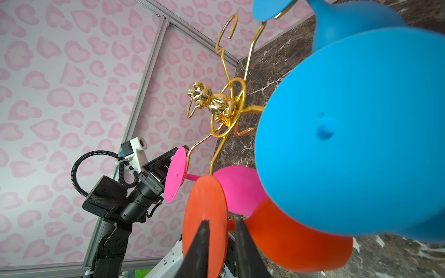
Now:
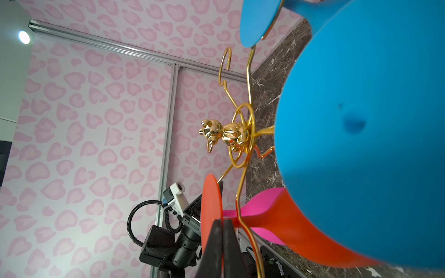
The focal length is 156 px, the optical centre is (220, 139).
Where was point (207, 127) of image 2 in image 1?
[198, 89]
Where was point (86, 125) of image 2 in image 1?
[36, 50]
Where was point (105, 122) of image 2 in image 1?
[64, 55]
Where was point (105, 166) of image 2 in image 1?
[56, 107]
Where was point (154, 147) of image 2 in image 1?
[122, 103]
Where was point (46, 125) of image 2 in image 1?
out of view
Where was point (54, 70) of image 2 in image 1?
out of view
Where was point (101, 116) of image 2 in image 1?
[60, 46]
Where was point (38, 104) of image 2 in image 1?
out of view
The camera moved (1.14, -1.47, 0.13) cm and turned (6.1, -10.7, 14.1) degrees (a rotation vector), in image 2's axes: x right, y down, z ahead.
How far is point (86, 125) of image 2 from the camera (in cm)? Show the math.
In image 1: (36, 50)
Lens distortion: small, but non-square pixels can throw off triangulation
Depth by eye ≈ 65.7 cm
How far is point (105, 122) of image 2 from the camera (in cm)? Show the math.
In image 1: (64, 55)
Lens distortion: small, but non-square pixels can throw off triangulation
Depth by eye ≈ 67.8 cm
